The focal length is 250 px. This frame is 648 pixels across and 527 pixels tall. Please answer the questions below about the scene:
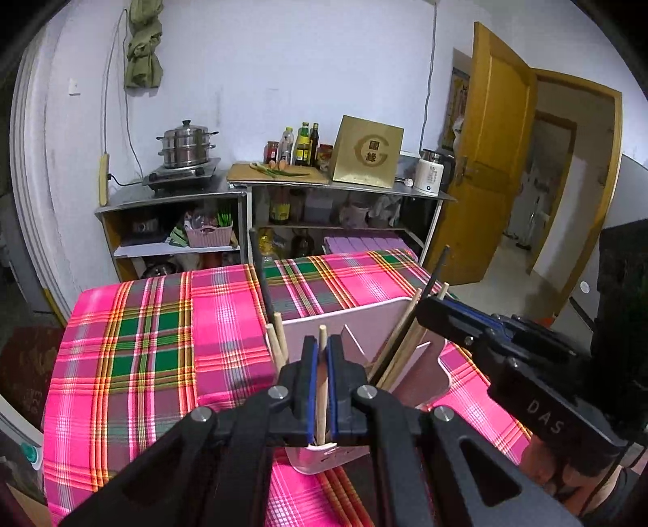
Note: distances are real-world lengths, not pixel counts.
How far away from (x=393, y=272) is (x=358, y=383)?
0.471m

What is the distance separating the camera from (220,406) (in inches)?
9.73

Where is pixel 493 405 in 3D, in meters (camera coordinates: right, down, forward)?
(0.256, 0.188, 0.267)

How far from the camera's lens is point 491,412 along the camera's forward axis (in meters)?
0.257

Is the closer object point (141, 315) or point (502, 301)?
point (141, 315)

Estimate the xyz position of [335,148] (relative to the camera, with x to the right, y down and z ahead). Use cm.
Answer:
(6.9, -60.4, 104.9)

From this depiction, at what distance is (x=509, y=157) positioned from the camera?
123.1cm

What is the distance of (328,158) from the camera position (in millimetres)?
1285

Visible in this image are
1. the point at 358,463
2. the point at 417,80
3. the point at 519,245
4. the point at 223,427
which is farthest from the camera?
the point at 519,245

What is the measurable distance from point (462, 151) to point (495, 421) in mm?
1417

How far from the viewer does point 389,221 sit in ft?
5.100

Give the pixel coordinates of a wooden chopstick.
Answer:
(321,377)

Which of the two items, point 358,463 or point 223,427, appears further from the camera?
point 358,463

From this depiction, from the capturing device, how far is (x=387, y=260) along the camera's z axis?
572mm

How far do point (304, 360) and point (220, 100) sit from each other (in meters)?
1.466

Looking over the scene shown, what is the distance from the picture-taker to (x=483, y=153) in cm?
116.1

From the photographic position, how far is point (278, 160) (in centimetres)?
129.3

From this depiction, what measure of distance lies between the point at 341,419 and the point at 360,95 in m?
1.601
